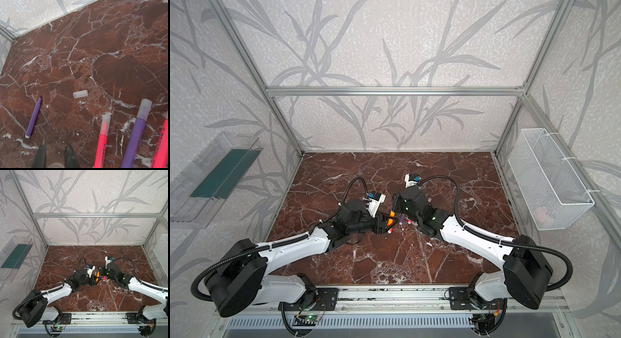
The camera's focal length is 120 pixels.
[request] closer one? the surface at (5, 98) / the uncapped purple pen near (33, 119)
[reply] Closer: the uncapped purple pen near (33, 119)
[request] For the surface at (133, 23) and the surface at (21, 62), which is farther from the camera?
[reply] The surface at (21, 62) is the more distant one.
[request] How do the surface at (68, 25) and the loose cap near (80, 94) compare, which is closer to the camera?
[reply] It's the loose cap near (80, 94).
